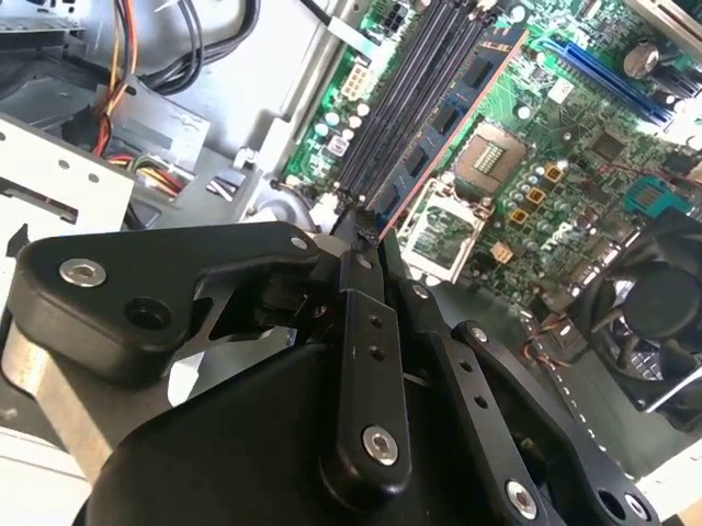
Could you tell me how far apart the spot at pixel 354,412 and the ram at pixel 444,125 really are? ~11.3 cm
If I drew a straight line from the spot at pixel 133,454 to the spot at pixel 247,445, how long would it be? It's about 1.5 cm.
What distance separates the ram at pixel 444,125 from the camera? Looks like 14.9 cm.
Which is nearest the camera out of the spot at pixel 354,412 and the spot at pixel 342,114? The spot at pixel 354,412 is closer to the camera.
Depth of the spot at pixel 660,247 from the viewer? It's roughly 25.9 cm from the lens.
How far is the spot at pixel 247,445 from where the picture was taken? About 6.1 cm from the camera.
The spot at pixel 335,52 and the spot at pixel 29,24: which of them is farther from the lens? The spot at pixel 335,52 is farther.
